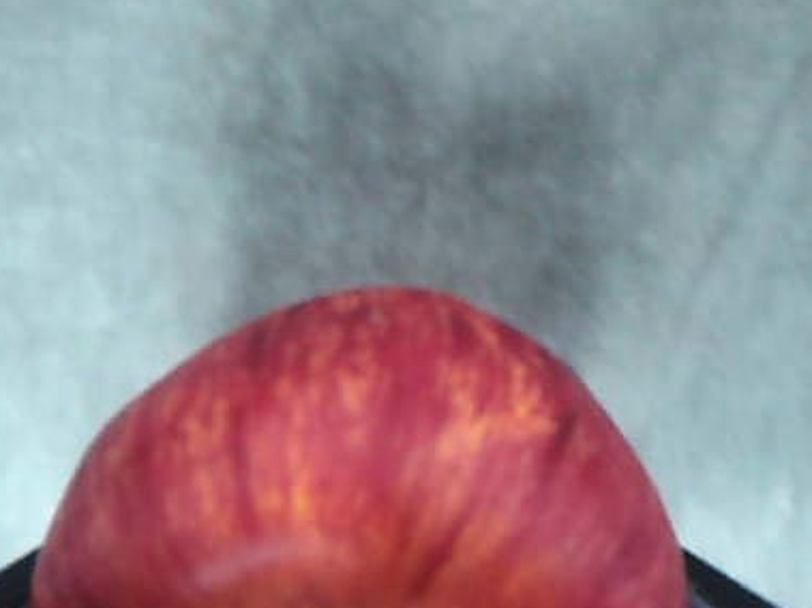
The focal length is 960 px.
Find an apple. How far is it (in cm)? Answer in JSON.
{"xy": [365, 557], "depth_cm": 8.2}
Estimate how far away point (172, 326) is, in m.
0.153
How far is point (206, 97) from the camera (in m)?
0.143
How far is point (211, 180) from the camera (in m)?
0.146
